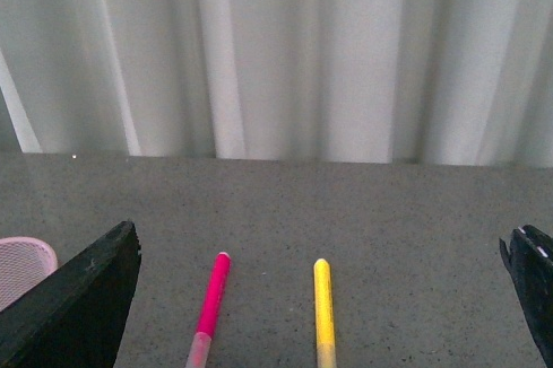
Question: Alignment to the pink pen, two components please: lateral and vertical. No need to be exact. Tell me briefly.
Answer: Correction is 71 mm left and 276 mm down.

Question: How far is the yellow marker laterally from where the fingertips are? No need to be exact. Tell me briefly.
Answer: Looks like 33 mm right.

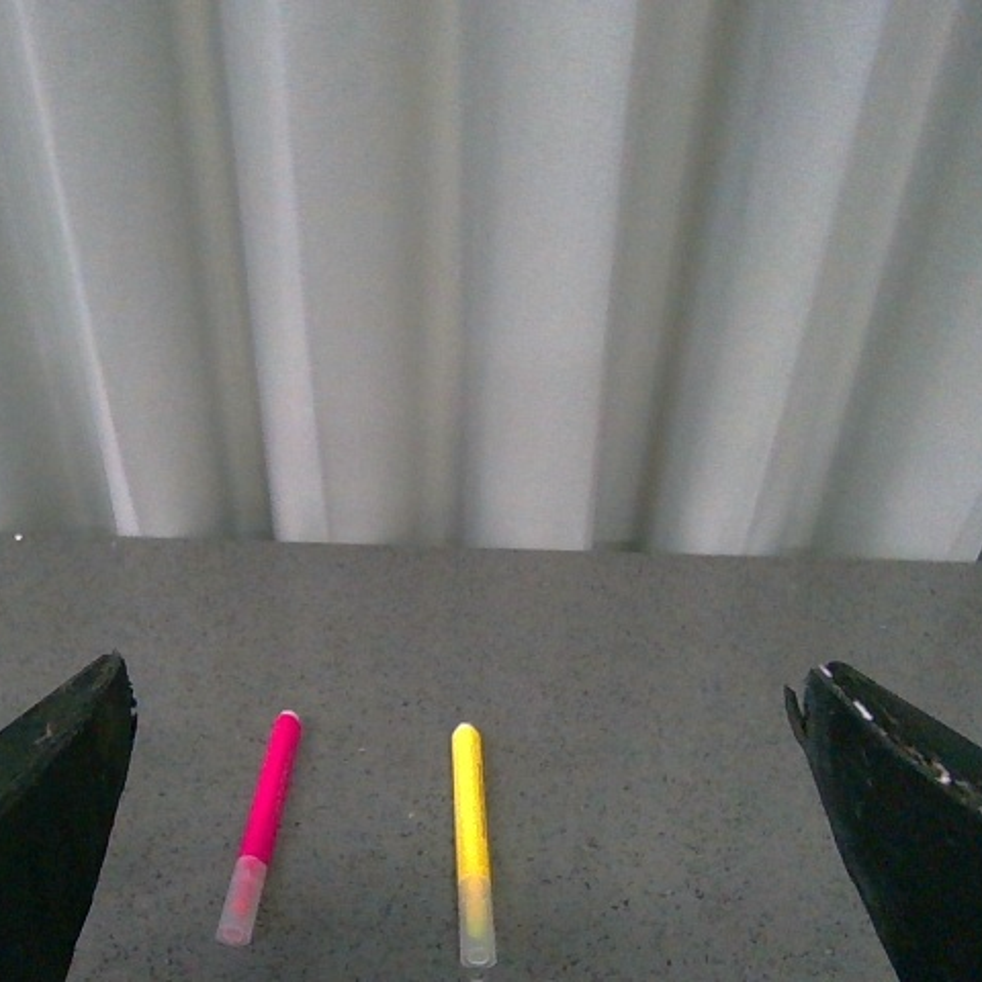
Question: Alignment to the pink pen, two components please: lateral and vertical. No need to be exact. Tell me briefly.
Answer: Correction is 70 mm left and 274 mm down.

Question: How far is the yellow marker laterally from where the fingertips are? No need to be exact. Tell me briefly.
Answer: Looks like 34 mm right.

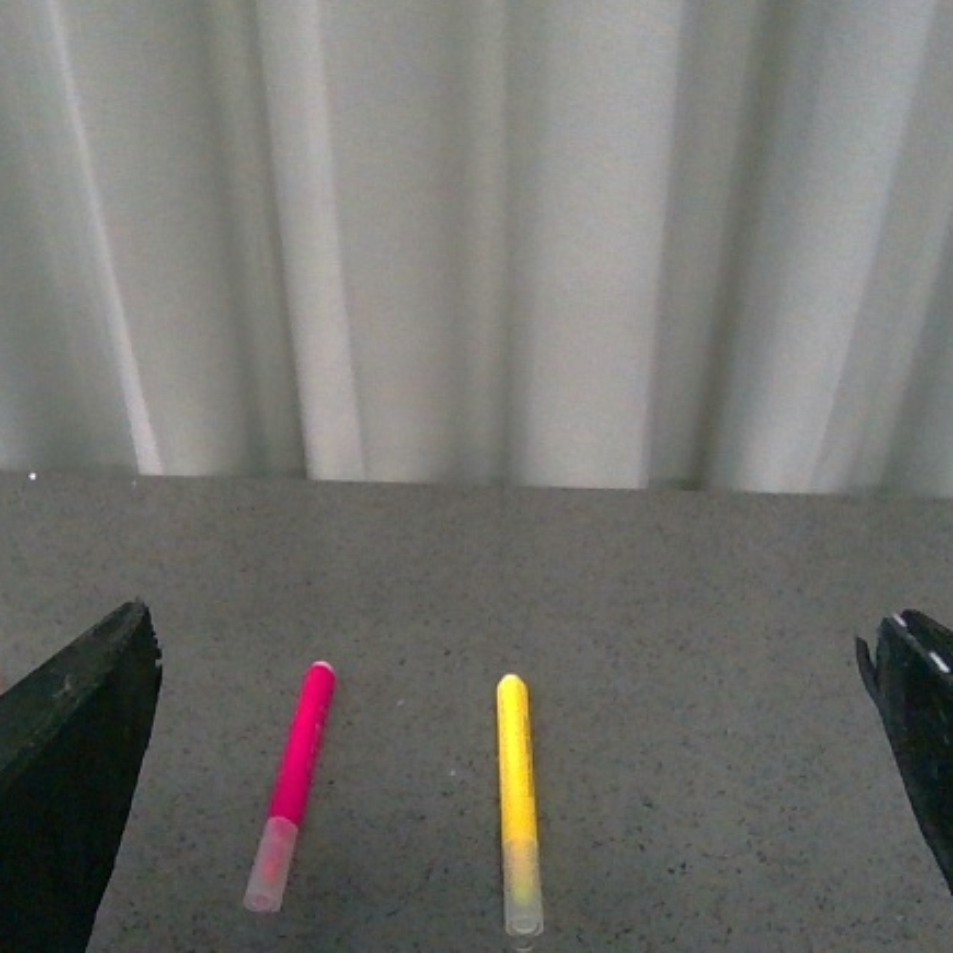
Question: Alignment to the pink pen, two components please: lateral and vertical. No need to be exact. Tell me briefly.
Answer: Correction is 70 mm left and 275 mm down.

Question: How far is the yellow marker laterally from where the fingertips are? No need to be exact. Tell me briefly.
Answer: Looks like 33 mm right.

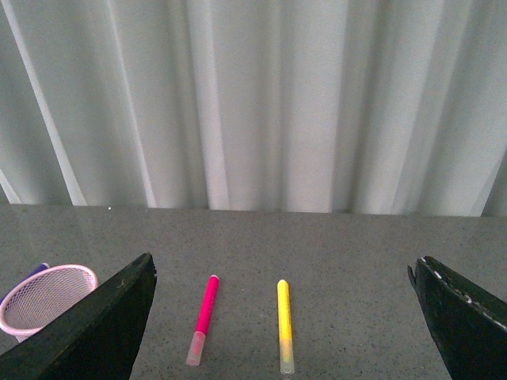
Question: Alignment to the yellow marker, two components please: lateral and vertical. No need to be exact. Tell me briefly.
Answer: Correction is 32 mm right and 271 mm down.

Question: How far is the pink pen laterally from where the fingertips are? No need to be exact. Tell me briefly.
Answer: Looks like 71 mm left.

